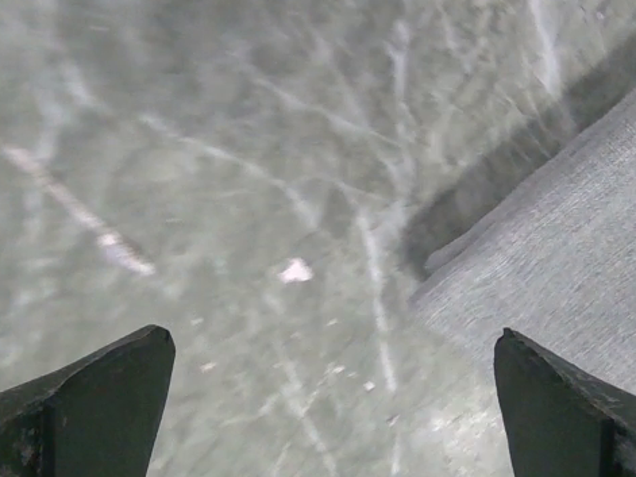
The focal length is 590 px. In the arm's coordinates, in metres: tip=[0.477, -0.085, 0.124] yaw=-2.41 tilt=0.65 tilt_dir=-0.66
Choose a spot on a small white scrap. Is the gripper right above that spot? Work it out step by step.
Small white scrap: pixel (297, 273)
Spot straight below the gripper: (372, 254)
Error right in the image ≈ -0.033 m
Error up in the image ≈ -0.010 m
Image right, in the arm's axes = (cos(yaw), sin(yaw)) = (cos(-2.41), sin(-2.41)) = (-0.744, -0.668)
Image up, in the arm's axes = (-sin(yaw), cos(yaw)) = (0.668, -0.744)
Move = error right · image right + error up · image up = -0.033 · (-0.744, -0.668) + (-0.010) · (0.668, -0.744) = (0.018, 0.029) m
New position = tip + move = (0.477, -0.085) + (0.018, 0.029) = (0.495, -0.056) m
Length of the move = √(0.018² + 0.029²) = 0.034 m
Lined up (within 0.02 m)? 0.034 ≥ 0.02, so no
